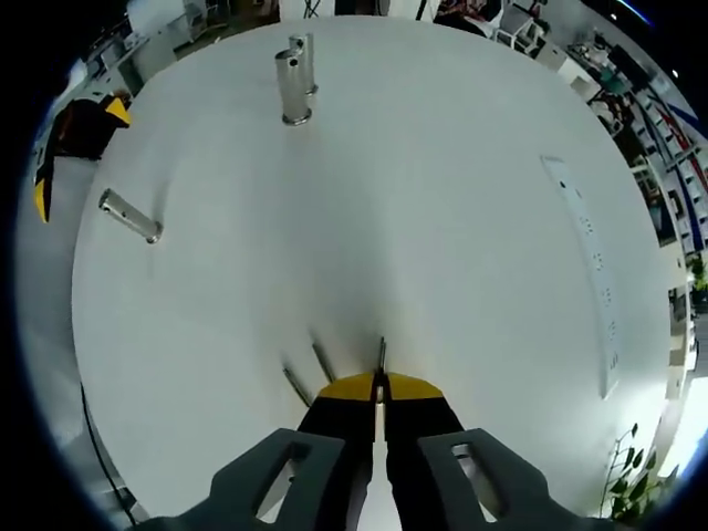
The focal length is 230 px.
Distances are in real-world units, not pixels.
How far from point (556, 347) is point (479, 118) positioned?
231 millimetres

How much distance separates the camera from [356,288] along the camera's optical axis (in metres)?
0.132

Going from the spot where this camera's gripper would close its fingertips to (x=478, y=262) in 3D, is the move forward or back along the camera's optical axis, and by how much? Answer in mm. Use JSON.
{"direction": "forward", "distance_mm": 20}

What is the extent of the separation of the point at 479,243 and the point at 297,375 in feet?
0.470

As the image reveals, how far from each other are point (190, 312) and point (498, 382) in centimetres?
20.7

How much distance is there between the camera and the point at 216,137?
0.483 ft

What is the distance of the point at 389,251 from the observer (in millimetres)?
140

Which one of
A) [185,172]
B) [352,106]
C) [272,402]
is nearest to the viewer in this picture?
[272,402]

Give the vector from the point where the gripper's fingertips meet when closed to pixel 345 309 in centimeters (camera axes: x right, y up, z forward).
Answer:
(-1.7, 4.0, 0.3)

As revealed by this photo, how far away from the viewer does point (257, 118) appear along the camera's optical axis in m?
0.155

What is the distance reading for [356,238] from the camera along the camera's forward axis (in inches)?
5.48

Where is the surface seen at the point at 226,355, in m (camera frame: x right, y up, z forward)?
(-0.084, -0.050, 0.113)

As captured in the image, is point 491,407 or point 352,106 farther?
point 352,106

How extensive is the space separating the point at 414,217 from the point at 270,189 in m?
0.098

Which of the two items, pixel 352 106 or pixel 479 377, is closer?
pixel 479 377

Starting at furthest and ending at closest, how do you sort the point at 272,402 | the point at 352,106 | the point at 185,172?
1. the point at 352,106
2. the point at 185,172
3. the point at 272,402

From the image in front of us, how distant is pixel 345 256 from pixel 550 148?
0.292m

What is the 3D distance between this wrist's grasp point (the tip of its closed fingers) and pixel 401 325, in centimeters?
3.4

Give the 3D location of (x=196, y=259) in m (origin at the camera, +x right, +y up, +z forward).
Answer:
(-0.113, 0.007, 0.123)

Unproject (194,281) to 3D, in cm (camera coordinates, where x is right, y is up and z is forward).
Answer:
(-11.3, -0.7, 12.0)

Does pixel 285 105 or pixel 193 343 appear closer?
pixel 193 343

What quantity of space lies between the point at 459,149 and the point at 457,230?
0.080 m

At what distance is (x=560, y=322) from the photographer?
5.69 inches

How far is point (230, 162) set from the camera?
14.3 centimetres

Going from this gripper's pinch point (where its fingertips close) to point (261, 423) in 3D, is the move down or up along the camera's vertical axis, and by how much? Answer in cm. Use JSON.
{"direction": "down", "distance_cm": 2.9}

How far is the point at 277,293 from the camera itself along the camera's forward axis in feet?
0.413

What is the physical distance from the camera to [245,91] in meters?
0.165
